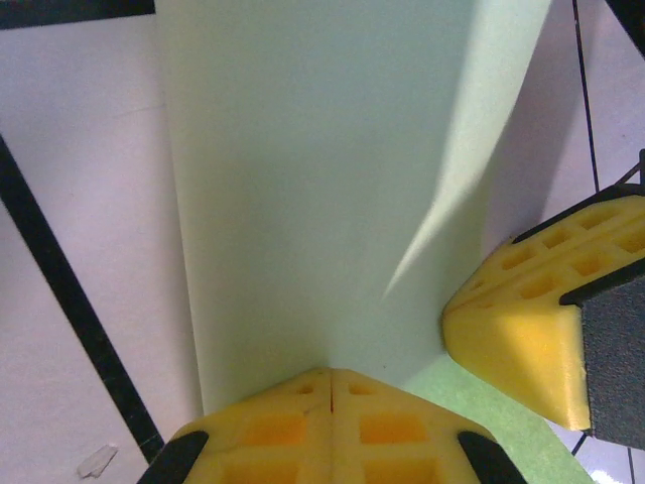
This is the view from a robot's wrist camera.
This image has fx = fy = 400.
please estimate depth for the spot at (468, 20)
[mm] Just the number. 109
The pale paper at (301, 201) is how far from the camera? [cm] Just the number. 8.3
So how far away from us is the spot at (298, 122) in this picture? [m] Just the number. 0.081
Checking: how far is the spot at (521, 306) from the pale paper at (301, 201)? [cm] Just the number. 6.0
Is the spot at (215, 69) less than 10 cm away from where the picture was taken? Yes.
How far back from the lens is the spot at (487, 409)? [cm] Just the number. 13.4
